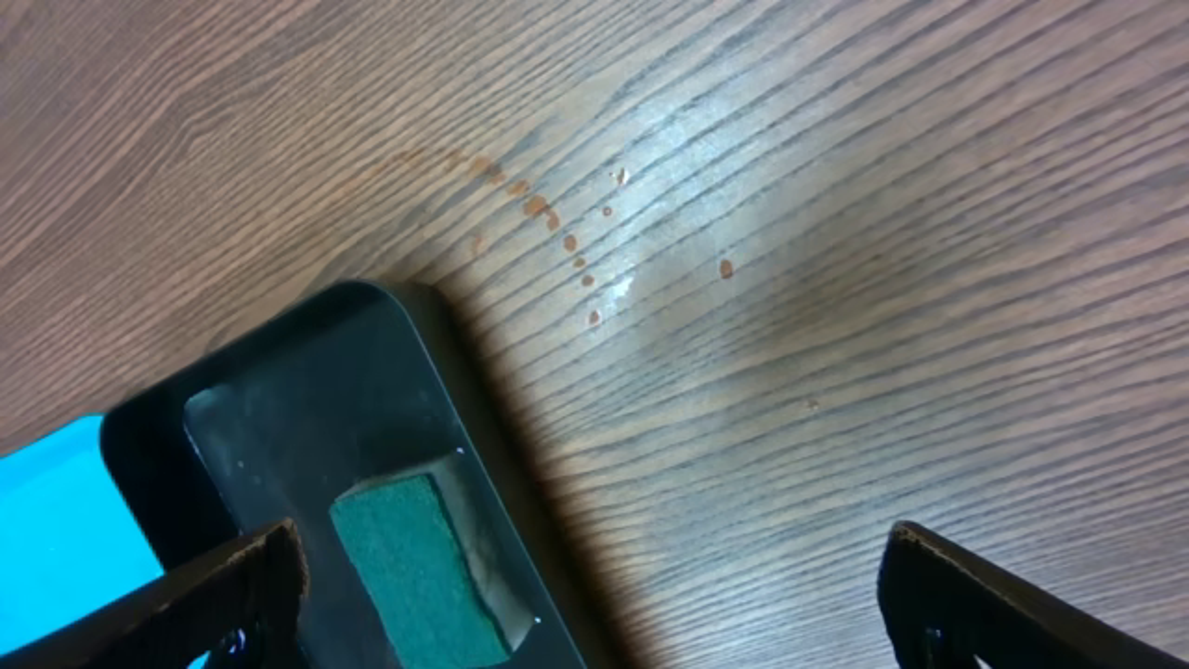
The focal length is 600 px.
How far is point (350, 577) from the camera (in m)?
0.31
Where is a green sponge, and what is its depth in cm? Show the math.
Position in the image: (415, 564)
Opposite edges: (375, 601), (488, 545)
Size in the image = sqrt((488 - 375)**2 + (601 - 545)**2) = 126 px
Real size ~ 5.9 cm
Depth = focal length * real size / size in the image = 600 * 5.9 / 126 = 28.1 cm
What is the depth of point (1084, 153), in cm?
19.5
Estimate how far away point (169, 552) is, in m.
0.29
